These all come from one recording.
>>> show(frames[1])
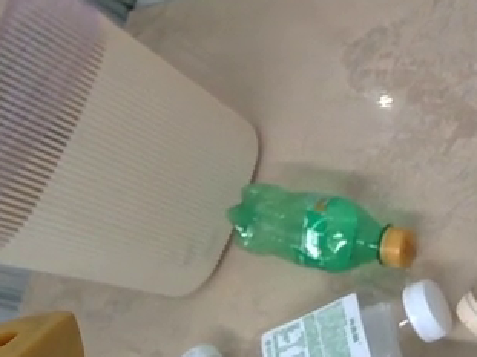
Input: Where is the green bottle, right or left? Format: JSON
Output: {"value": "right"}
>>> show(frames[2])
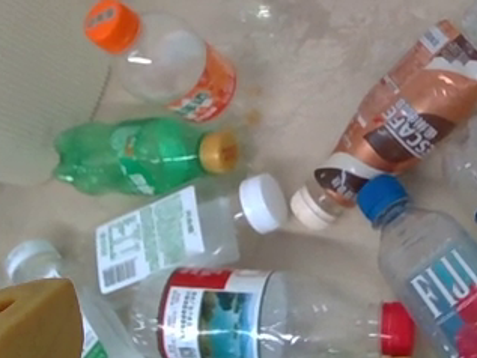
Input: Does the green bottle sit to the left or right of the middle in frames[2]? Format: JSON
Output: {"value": "left"}
